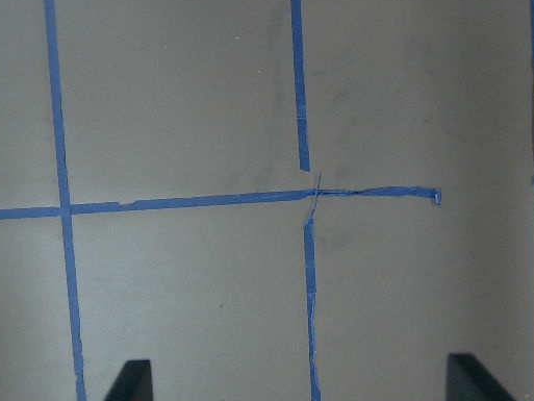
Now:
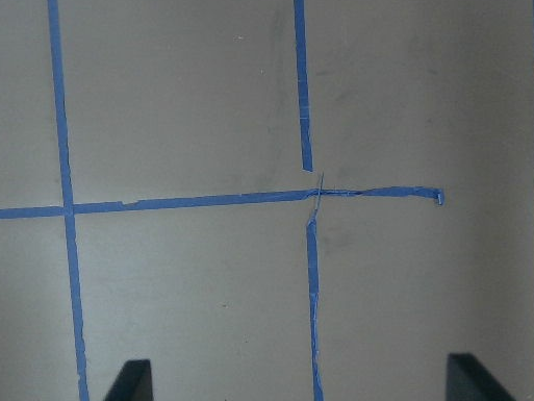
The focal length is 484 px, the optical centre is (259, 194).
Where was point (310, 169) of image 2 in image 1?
[307, 169]
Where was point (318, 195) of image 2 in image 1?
[315, 195]
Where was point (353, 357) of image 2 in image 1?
[351, 357]
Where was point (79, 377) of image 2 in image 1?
[76, 378]
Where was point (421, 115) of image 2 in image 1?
[418, 114]
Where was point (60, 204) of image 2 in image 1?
[57, 205]
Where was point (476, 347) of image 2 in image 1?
[475, 347]
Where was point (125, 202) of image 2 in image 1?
[122, 202]
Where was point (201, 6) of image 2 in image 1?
[198, 6]
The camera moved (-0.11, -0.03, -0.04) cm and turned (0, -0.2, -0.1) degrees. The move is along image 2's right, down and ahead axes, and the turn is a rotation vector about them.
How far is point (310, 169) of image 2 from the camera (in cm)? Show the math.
Match in image 1: (307, 169)
Lens distortion: small
Without the rotation = (307, 169) rotated by (0, 0.2, 0.1) degrees = (309, 169)
Disparity in x = 309 − 310 = -1 px, too small to triangulate
Estimated depth ≈ 48.4 cm
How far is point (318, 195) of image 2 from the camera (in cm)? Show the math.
Match in image 1: (315, 195)
Lens distortion: small
Without the rotation = (315, 195) rotated by (0, 0.2, 0.1) degrees = (317, 195)
Disparity in x = 317 − 318 = -1 px, too small to triangulate
Estimated depth ≈ 48.7 cm
